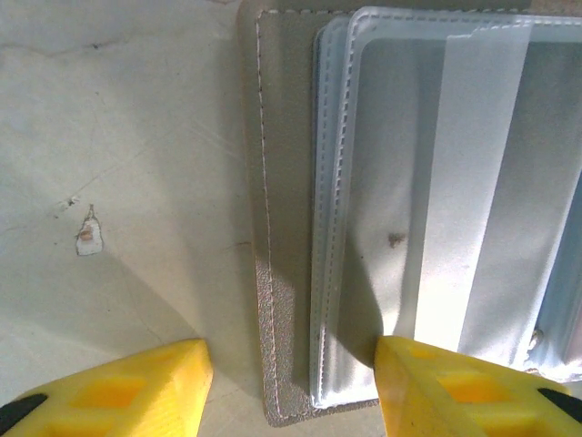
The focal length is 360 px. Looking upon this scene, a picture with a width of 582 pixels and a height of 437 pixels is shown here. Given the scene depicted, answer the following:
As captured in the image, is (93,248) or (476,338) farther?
(476,338)

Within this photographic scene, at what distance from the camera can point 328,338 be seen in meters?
0.088

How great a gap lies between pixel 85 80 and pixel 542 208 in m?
0.107

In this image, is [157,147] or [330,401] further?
[330,401]

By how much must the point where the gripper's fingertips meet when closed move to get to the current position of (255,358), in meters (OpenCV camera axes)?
(-0.009, 0.002, 0.002)

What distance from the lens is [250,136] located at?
7.3 centimetres

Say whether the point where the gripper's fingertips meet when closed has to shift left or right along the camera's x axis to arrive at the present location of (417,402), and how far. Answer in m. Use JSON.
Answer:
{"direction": "right", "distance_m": 0.024}

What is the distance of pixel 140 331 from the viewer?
86 millimetres

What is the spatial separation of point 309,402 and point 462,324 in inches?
1.88

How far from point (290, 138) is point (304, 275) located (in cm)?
3.1

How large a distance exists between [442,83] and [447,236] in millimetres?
36

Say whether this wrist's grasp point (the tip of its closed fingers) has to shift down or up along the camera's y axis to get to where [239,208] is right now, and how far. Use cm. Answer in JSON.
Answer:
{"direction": "up", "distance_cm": 3.8}

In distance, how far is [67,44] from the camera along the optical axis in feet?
0.212

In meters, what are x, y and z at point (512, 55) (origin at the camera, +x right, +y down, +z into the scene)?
(0.045, -0.032, 0.070)

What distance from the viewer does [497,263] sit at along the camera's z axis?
0.091 meters

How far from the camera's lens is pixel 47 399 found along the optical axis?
0.201 ft

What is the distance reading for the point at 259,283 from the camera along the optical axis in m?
0.083

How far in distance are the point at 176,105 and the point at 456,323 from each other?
8.9 centimetres

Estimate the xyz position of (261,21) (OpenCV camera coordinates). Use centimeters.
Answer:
(-0.5, -3.8, 6.8)

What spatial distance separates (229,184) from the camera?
78 mm

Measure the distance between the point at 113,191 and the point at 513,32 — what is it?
0.280ft

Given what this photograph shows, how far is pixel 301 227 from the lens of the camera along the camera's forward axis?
7.9 cm

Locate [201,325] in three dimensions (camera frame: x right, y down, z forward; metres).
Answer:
(-0.021, 0.026, 0.089)

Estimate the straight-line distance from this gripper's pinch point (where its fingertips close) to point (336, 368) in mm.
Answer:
13
